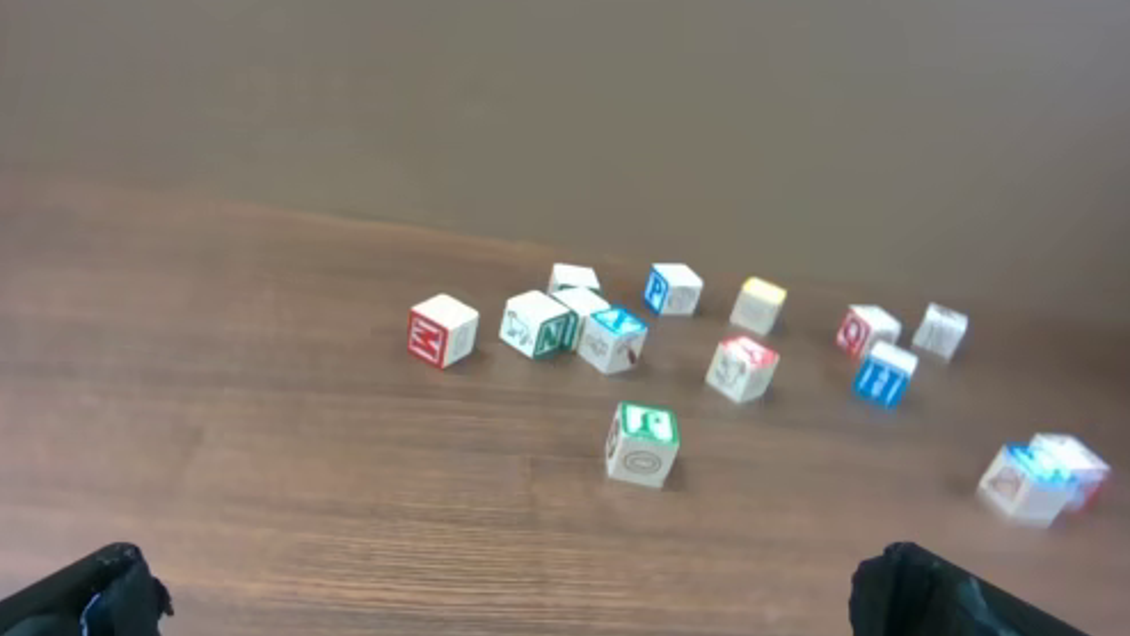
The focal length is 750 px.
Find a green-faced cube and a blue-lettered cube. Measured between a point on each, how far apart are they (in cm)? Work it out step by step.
Green-faced cube: pixel (540, 321), depth ≈ 46.2 cm
Blue-lettered cube: pixel (890, 364), depth ≈ 49.9 cm
Gap across the image ≈ 23.9 cm
Depth gap = 49.9 - 46.2 = 3.7 cm
Distance = √(gap across the image² + depth gap²) = √(23.9² + 3.7²) = 24.2 cm
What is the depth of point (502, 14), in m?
0.540
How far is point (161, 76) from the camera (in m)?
0.542
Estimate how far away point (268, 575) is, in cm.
29.6
